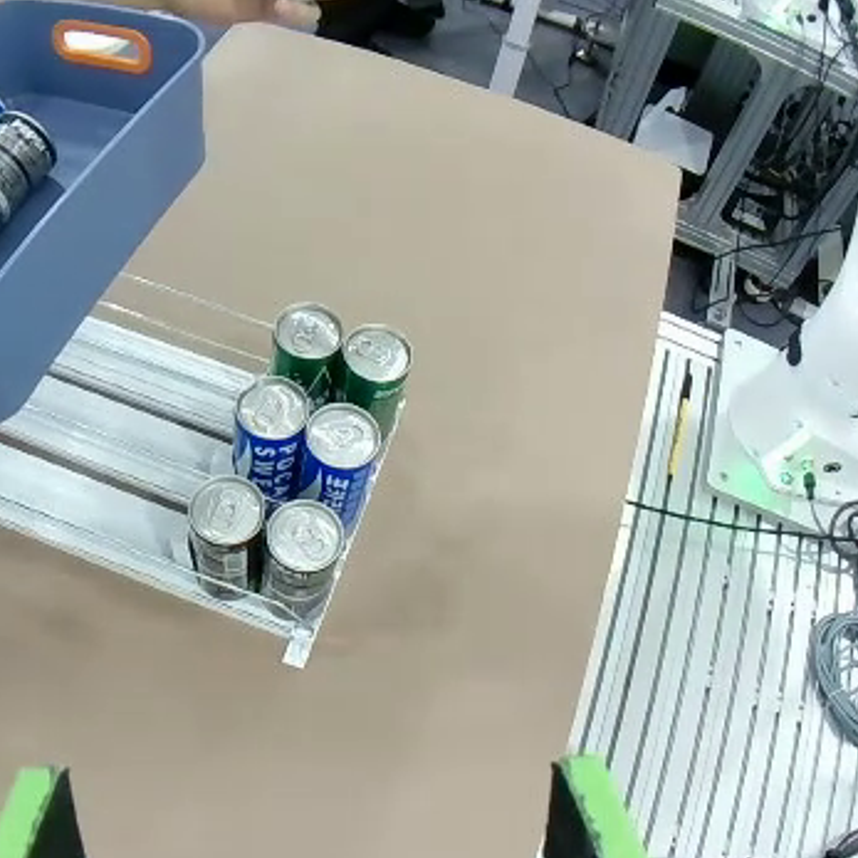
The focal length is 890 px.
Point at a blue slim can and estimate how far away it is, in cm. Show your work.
Location: (342, 431)
Edges: (304, 454), (373, 474)
Span in the image = √((373 − 304)² + (474 − 454)²) = 72 px
Actual span ≈ 5.1 cm
Distance from the camera = focal length × actual span / span in the image = 890 × 5.1 / 72 = 63.0 cm
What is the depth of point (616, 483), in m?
0.778
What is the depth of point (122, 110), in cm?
57.8
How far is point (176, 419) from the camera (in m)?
0.757
